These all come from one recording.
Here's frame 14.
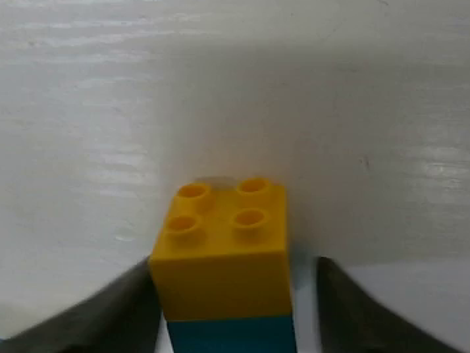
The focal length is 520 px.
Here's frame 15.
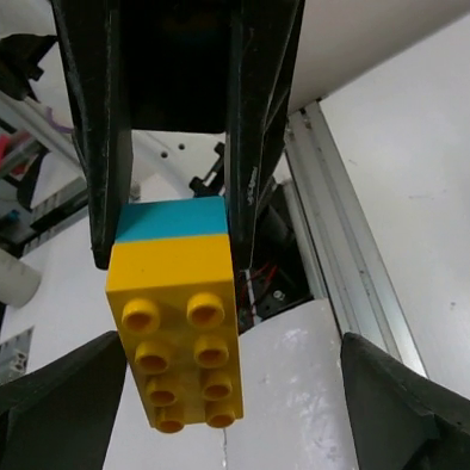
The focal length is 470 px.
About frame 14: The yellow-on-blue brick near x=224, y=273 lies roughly 3.3 cm from the fingertips.
